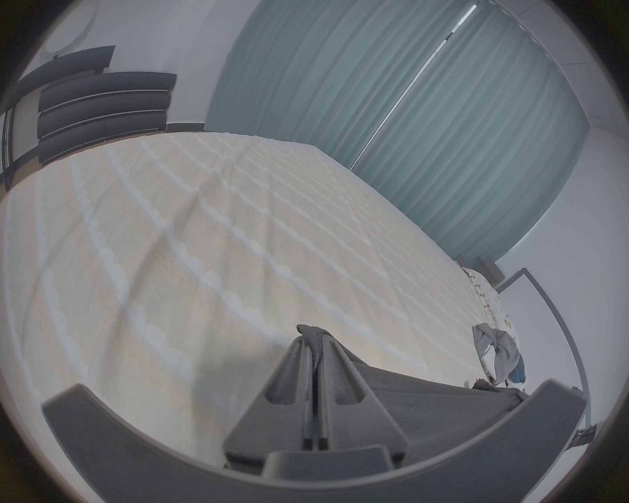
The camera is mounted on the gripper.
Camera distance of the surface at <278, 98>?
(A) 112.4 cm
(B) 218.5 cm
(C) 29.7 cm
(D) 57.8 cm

A

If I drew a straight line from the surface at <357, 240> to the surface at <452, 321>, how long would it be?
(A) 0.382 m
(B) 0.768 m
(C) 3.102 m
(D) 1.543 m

A

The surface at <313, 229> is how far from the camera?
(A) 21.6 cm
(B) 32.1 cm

B

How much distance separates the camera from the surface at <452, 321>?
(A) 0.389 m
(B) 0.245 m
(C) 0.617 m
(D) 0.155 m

A

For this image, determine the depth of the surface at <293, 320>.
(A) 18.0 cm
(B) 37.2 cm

A

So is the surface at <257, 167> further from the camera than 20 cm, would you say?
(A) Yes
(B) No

A

